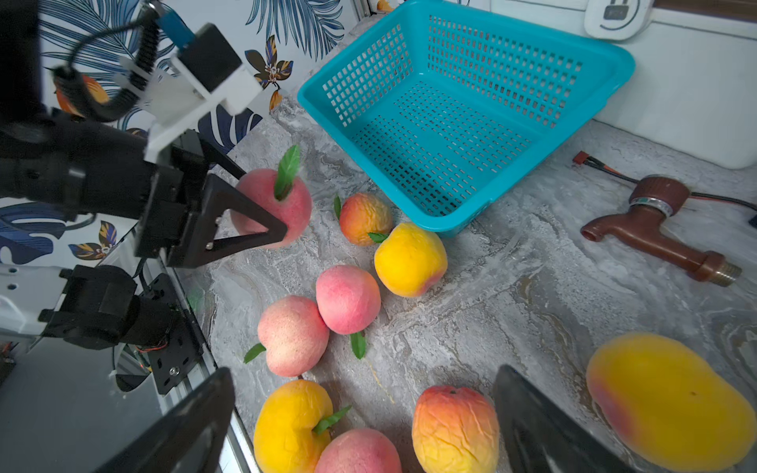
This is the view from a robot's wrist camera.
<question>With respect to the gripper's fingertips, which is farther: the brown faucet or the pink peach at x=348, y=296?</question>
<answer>the brown faucet</answer>
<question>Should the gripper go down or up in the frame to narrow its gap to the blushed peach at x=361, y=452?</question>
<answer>down</answer>
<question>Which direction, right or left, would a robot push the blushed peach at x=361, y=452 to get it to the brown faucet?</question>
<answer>right</answer>
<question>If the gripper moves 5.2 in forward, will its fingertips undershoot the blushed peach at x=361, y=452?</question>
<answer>no</answer>
